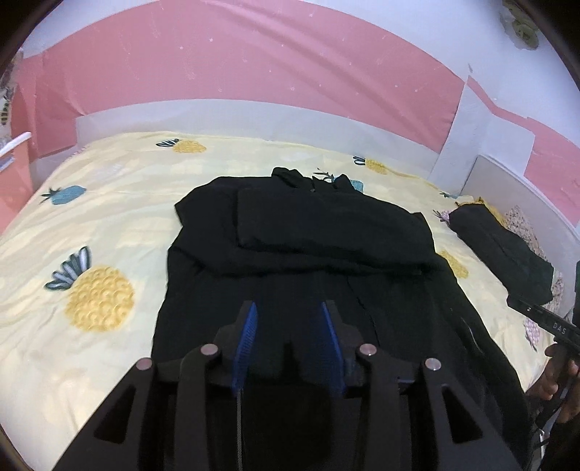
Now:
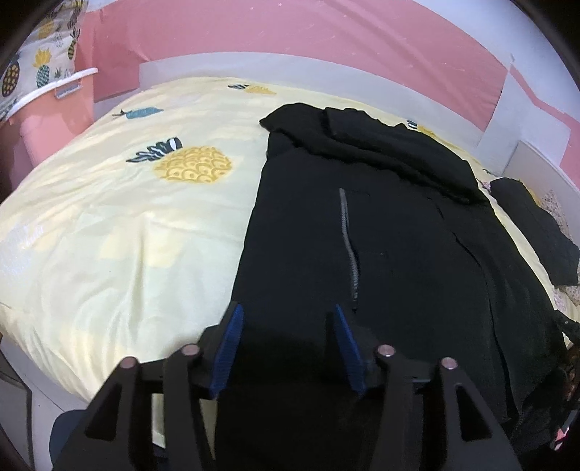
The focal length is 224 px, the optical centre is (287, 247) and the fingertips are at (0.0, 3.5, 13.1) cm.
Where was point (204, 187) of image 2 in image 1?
[108, 340]
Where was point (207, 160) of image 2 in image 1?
[109, 295]
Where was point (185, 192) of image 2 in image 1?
[93, 349]
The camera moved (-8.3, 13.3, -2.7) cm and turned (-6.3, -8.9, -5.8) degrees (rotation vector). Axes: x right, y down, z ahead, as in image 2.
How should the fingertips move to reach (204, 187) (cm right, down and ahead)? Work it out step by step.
In image 1: (108, 340)
Lens distortion: too large to triangulate
Depth ≈ 24.0 cm
Right of the camera ≈ -9.6 cm
Down from the camera ≈ -6.9 cm
Offset = (right, down, depth) - fingertips = (-9.6, -6.9, 24.0) - (0.0, 3.5, 13.1) = (-9.6, -10.4, 10.9) cm
Is that point where the fingertips would close? no
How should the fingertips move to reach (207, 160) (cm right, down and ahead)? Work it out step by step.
In image 1: (109, 295)
Lens distortion: too large to triangulate
Depth ≈ 28.3 cm
Right of the camera ≈ -11.3 cm
Down from the camera ≈ -12.2 cm
Offset = (right, down, depth) - fingertips = (-11.3, -12.2, 28.3) - (0.0, 3.5, 13.1) = (-11.3, -15.7, 15.2) cm
Is that point where the fingertips would close? no
